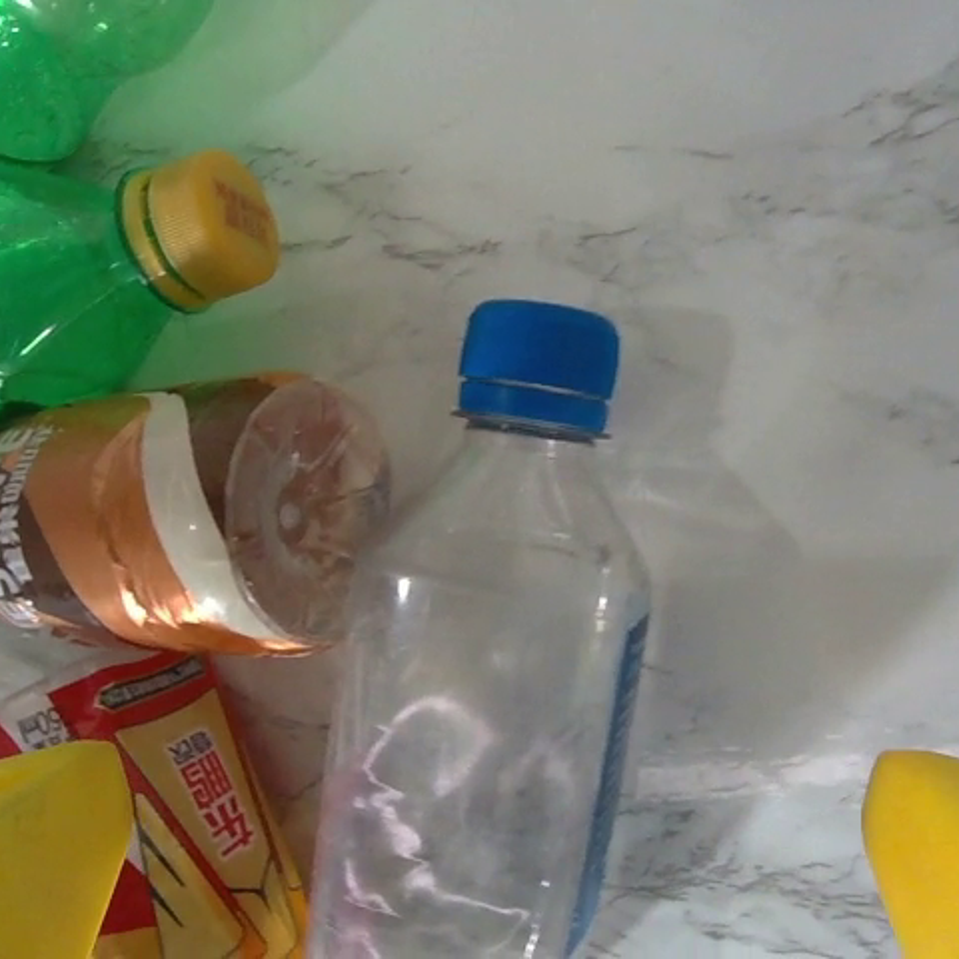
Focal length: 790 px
(1) Jaw opening for the blue cap?
(1) 6.7 cm
(2) 10.0 cm
(3) 4.5 cm
(4) 3.0 cm
Solution: (4)
(2) Range to the blue cap?
(1) 14.5 cm
(2) 29.2 cm
Solution: (1)
